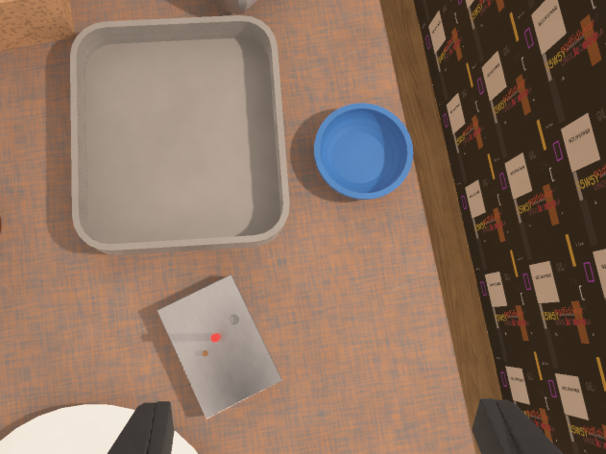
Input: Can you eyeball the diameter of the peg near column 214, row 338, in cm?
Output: 0.6
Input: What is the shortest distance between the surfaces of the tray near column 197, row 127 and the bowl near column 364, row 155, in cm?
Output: 2.4
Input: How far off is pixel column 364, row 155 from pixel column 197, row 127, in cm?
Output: 14.3
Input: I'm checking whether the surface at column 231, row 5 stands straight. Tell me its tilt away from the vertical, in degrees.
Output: 0
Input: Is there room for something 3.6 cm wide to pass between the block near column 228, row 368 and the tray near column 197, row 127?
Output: no
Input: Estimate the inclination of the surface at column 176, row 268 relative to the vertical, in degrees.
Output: 90
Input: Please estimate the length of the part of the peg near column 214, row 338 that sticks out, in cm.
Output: 4.6
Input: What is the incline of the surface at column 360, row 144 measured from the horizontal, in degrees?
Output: 0
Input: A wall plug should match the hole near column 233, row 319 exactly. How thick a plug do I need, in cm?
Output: 0.8
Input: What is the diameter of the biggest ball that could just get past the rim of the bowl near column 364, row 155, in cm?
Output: 7.1
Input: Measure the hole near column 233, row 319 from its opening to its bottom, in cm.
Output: 0.5
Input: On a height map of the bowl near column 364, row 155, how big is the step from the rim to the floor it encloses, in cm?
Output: 2.0
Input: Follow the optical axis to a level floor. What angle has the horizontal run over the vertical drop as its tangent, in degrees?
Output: 12
